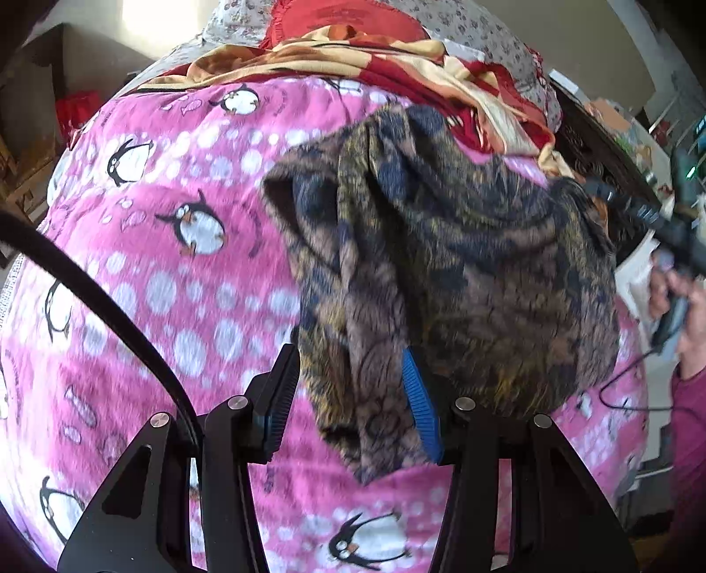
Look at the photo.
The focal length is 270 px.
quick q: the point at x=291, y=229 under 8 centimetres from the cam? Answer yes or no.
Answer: No.
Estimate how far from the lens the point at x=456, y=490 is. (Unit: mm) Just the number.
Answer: 48
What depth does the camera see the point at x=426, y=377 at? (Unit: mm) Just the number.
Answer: 93
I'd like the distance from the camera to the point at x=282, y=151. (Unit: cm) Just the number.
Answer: 18.8
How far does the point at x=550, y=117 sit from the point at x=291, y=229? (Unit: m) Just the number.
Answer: 1.273
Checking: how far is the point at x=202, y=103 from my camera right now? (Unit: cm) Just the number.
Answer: 17.6
